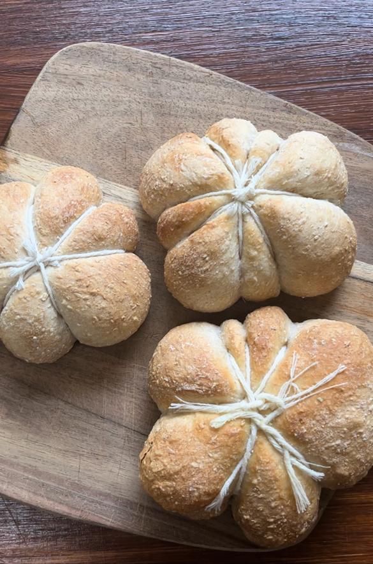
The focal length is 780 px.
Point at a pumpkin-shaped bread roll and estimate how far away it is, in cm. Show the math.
Location: (248, 214)
Edge pixels: (141, 199), (354, 231)
Apparent size = sqrt((354 - 141)^2 + (231 - 199)^2) = 215 px
Physical size: about 11.3 cm
Depth = focal length * physical size / apparent size = 780 * 11.3 / 215 = 41.0 cm
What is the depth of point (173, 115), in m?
0.45
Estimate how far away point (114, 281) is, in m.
0.41
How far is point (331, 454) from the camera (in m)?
0.39
